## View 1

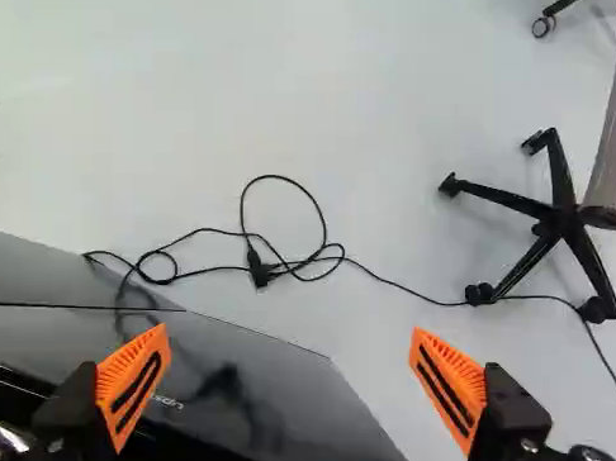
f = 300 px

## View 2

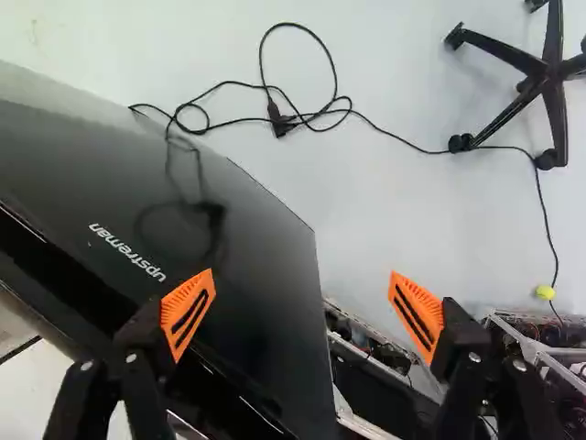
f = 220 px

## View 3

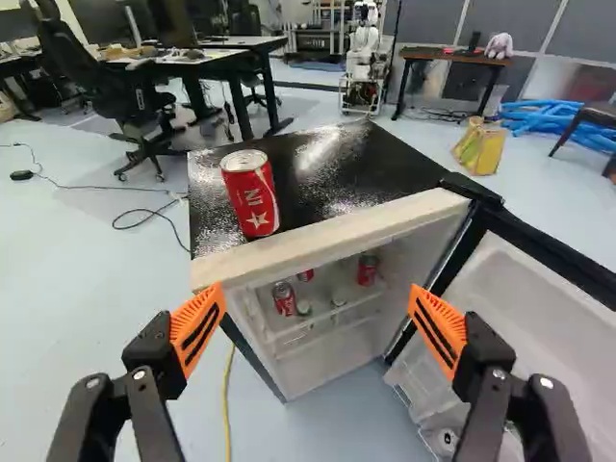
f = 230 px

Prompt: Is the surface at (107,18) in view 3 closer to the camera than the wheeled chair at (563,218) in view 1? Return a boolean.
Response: False

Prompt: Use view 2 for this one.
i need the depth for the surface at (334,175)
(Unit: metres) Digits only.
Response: 0.890

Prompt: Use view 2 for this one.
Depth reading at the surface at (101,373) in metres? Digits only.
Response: 0.099

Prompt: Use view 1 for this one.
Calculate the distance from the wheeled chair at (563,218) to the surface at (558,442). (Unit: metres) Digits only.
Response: 0.674

